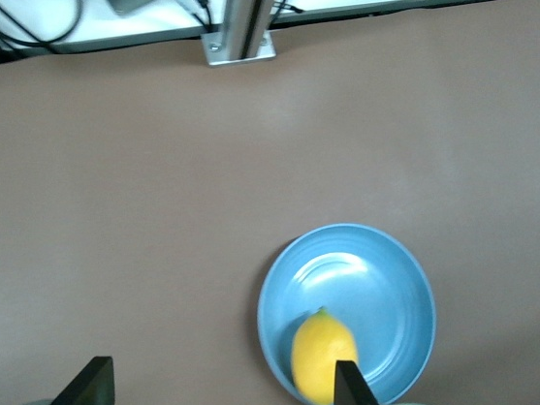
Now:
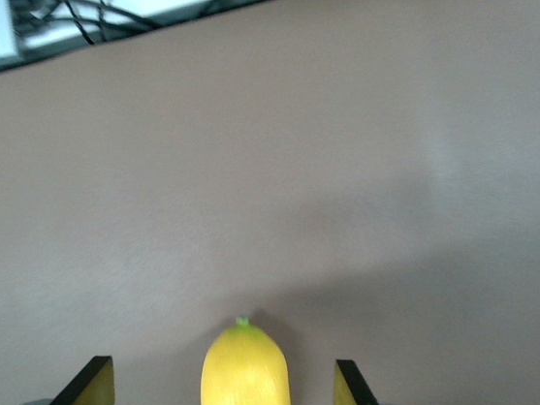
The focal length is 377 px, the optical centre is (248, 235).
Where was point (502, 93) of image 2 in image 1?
[122, 149]
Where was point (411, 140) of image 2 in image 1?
[51, 180]
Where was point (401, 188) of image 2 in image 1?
[40, 215]
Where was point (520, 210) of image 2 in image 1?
[129, 232]
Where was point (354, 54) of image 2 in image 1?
[12, 116]
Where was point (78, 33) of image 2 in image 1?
out of view
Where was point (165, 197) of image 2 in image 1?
out of view
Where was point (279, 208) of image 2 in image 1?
out of view
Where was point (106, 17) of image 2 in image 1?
out of view
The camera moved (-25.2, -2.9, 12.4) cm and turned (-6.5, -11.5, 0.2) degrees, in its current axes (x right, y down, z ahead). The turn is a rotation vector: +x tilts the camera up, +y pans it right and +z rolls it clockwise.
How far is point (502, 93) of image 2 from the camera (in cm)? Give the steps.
In image 1: (122, 149)
Lens distortion: small
Corrected for the turn = (122, 149) rotated by (6.5, 11.5, -0.2) degrees = (199, 108)
Disparity in x = 199 − 502 = -303 px
Pixels from centre = 199 − 248 = -49 px
Depth = (focal length × move right − pixels from centre × move ahead) / disparity = (377 × (-25.2) − (-49) × 12.4) / (-303) = (-9500.4 − (-607.6)) / (-303) = -8892.8 / (-303) = 29.3 cm
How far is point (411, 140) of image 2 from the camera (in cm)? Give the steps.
In image 1: (51, 180)
Lens distortion: small
Corrected for the turn = (51, 180) rotated by (6.5, 11.5, -0.2) degrees = (136, 142)
Disparity in x = 136 − 411 = -275 px
Pixels from centre = 136 − 248 = -112 px
Depth = (focal length × move right − pixels from centre × move ahead) / disparity = (377 × (-25.2) − (-112) × 12.4) / (-275) = (-9500.4 − (-1388.8)) / (-275) = -8111.6 / (-275) = 29.5 cm
